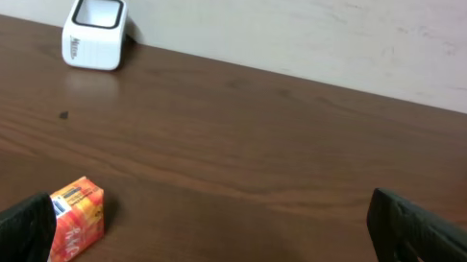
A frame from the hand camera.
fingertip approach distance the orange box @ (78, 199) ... 10 cm.
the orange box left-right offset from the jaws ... 9 cm left.
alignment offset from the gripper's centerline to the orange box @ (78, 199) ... 9 cm left / 8 cm down.
